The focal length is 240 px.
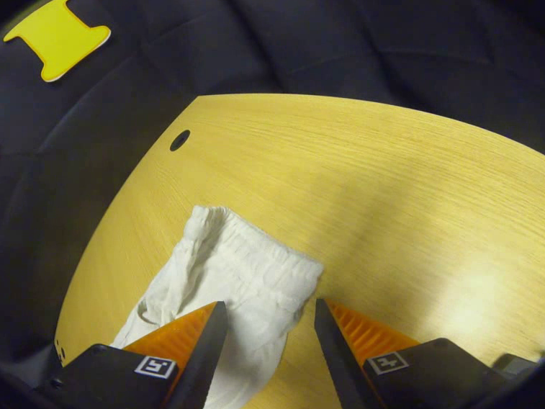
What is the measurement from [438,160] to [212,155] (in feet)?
0.91

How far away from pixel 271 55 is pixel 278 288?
21.93 inches

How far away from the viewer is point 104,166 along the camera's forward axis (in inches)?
16.10

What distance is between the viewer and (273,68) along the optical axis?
48.4 centimetres

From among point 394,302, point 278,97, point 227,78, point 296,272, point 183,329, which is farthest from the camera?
point 227,78

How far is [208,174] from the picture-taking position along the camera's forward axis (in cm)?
29.2

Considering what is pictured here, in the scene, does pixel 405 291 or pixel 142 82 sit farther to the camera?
pixel 142 82

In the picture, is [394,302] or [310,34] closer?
[394,302]

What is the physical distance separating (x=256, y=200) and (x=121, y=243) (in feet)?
0.91

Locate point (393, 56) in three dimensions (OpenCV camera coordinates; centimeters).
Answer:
(26.5, -36.2, 34.9)

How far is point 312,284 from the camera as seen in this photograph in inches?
5.96

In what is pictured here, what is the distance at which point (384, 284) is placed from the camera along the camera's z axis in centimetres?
13.1

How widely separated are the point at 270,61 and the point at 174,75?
23.4 centimetres

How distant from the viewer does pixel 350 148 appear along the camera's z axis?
0.658 ft

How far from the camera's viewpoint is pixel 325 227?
0.571 feet

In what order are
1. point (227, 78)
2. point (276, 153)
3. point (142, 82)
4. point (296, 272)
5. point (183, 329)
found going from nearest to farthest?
point (183, 329), point (296, 272), point (276, 153), point (142, 82), point (227, 78)

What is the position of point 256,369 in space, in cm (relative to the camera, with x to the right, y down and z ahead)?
(-1.0, 13.6, 12.7)

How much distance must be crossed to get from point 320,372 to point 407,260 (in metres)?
0.10

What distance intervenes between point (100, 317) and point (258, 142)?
0.42 m

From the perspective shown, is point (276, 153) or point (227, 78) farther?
point (227, 78)

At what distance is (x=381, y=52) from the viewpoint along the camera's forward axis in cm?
35.6

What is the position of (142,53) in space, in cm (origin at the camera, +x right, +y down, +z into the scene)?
(-27.4, -37.1, 33.4)

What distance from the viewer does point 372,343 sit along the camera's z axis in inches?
3.22
